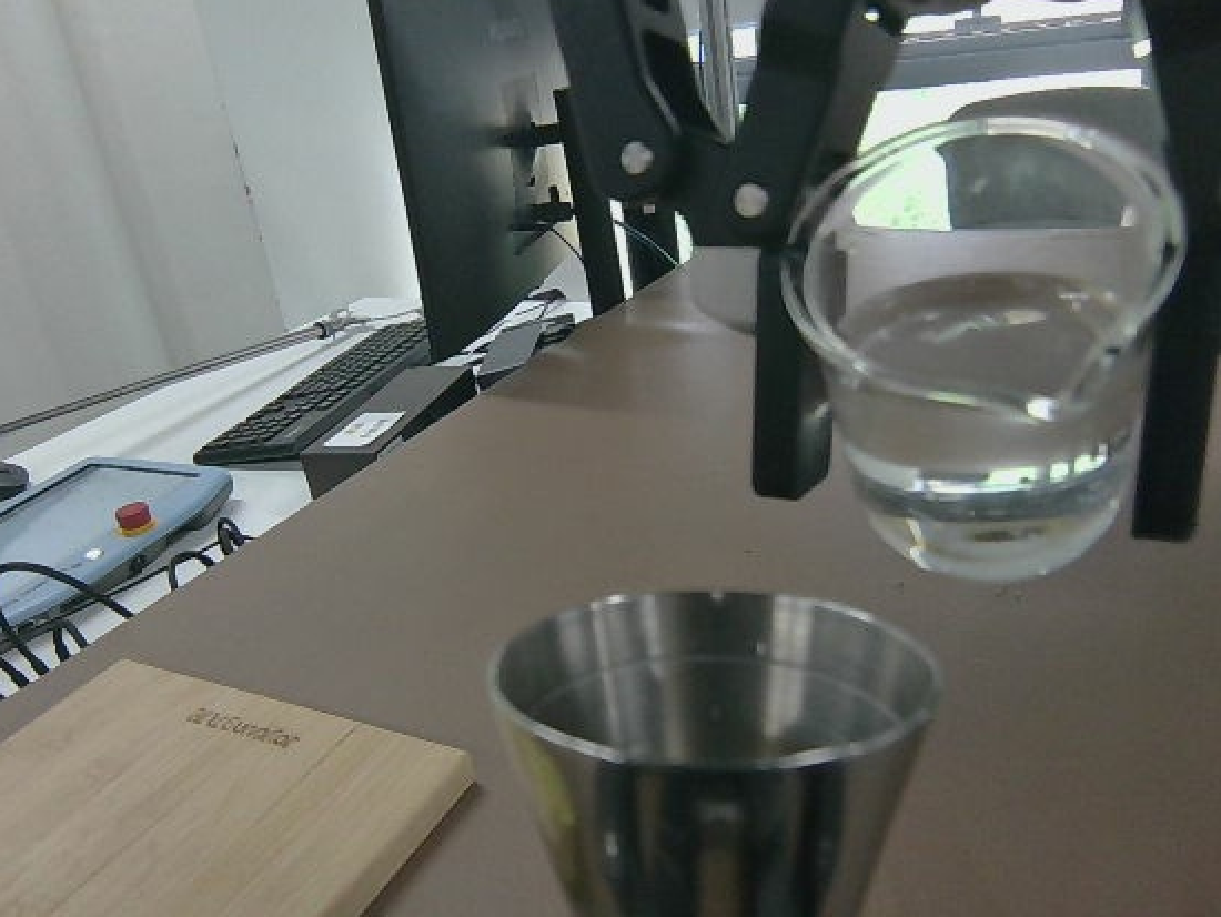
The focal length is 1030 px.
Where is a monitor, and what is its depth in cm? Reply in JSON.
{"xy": [469, 54], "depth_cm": 98.5}
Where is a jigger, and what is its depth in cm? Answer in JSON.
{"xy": [671, 771], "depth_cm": 21.0}
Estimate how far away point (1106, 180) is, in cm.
16.1
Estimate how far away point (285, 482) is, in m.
1.065
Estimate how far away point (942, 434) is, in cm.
18.4
